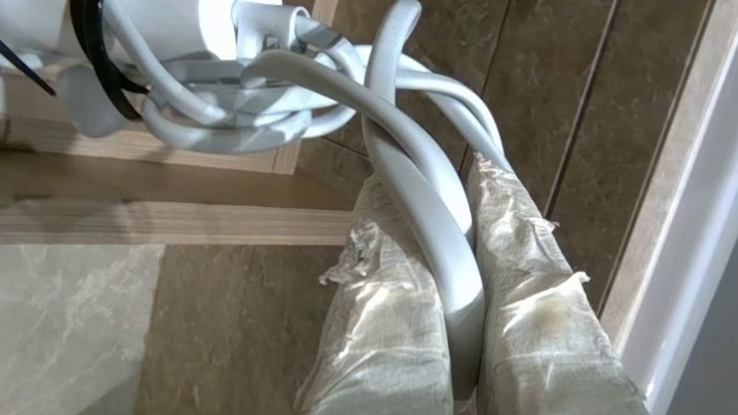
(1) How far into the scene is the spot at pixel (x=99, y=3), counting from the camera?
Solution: 8.6 inches.
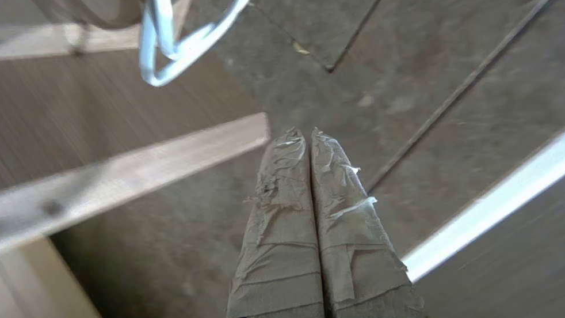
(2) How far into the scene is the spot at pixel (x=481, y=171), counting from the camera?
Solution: 10.2 inches.
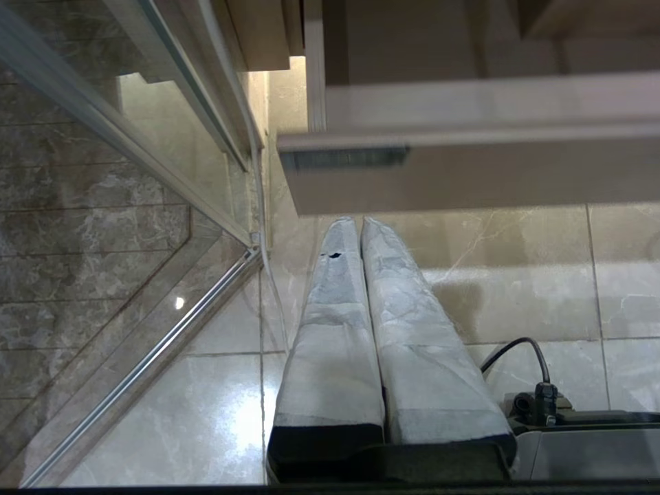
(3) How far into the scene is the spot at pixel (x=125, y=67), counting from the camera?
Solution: 9.9 inches.
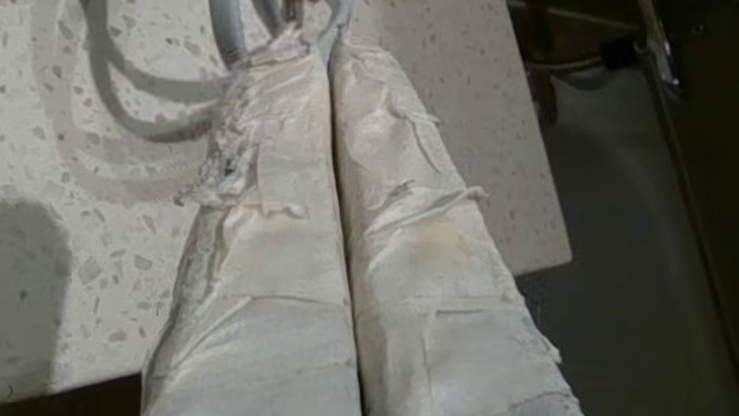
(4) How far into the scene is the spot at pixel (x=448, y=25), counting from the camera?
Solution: 14.2 inches.
